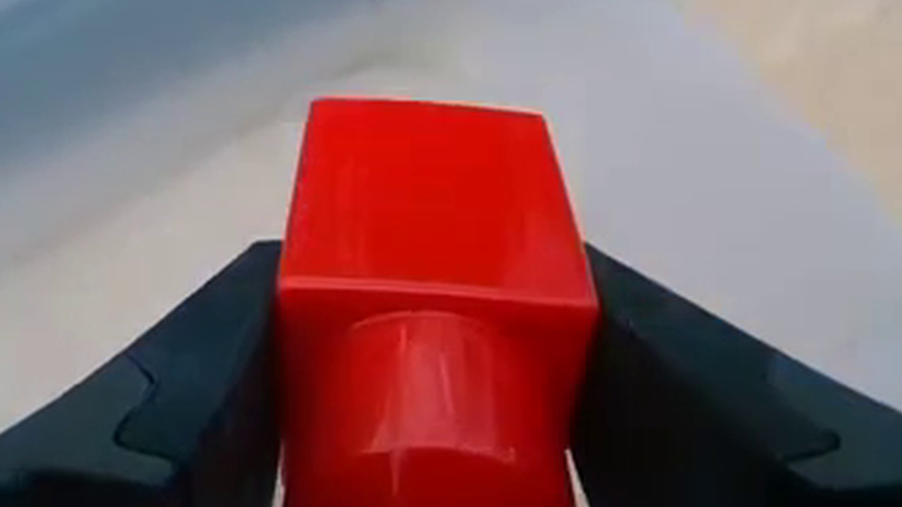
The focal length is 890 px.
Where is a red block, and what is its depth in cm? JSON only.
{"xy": [426, 336], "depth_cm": 8.2}
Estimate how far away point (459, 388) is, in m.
0.08
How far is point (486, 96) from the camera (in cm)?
19.6
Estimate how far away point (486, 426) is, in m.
0.08
